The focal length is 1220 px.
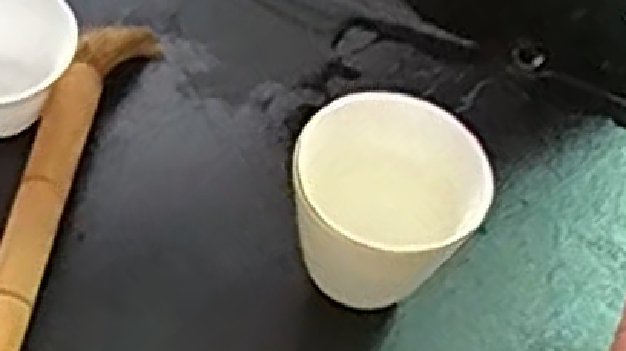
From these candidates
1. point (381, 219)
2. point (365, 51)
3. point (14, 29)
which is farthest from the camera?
point (365, 51)

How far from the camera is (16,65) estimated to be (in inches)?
15.05

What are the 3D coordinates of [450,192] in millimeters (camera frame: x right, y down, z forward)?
(38, 5, 343)

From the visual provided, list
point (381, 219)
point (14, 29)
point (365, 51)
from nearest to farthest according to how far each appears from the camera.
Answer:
point (381, 219) → point (14, 29) → point (365, 51)

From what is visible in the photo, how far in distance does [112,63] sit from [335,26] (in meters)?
0.085

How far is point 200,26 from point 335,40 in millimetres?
48

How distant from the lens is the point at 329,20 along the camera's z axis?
1.423ft

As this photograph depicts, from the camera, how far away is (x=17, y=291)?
13.48 inches

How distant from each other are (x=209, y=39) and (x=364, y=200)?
0.109 meters

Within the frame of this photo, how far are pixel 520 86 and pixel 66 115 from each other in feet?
0.522

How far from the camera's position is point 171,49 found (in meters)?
0.415

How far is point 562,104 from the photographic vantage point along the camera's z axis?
430 mm

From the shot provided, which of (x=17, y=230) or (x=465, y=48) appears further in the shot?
(x=465, y=48)

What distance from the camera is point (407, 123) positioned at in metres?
0.346

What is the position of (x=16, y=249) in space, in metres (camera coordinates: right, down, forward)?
(-0.086, 0.021, 0.348)

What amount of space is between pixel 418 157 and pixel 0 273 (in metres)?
0.123

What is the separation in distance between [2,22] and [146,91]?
0.183 ft

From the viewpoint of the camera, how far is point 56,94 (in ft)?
1.235

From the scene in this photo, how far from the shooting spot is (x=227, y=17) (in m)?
0.429

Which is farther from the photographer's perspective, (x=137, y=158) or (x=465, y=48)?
(x=465, y=48)

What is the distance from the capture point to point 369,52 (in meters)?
0.430

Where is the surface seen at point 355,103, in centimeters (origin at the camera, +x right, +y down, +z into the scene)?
(1.2, -2.0, 34.5)
